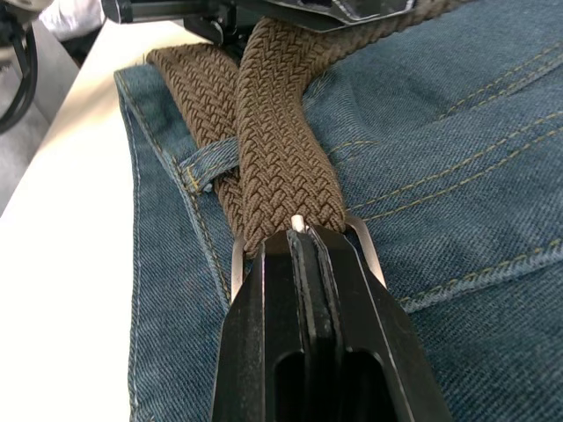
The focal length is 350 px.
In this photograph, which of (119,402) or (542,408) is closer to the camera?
(542,408)

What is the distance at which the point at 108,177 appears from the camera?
228 millimetres

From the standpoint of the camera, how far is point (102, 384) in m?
0.12

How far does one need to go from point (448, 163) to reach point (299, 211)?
4.8 centimetres

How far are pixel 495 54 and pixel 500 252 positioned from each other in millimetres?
93

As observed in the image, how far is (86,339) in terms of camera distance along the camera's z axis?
0.14 metres

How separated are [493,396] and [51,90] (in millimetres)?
380

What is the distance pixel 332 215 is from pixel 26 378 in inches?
5.96

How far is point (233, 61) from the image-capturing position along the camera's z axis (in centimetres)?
14.2

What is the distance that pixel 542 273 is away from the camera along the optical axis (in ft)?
0.26

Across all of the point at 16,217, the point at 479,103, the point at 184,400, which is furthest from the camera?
the point at 16,217

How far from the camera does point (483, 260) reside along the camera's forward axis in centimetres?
8.5

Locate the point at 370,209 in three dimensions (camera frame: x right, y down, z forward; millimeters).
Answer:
(27, 0, 104)

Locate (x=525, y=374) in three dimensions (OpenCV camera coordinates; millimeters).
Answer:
(50, 34, 71)

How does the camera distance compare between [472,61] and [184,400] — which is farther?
[472,61]

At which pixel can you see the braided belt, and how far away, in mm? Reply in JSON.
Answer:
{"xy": [277, 149], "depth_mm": 109}

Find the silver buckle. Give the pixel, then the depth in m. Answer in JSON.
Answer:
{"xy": [369, 249], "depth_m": 0.088}

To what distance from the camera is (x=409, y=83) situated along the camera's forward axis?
142mm

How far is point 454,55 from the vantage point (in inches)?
5.61
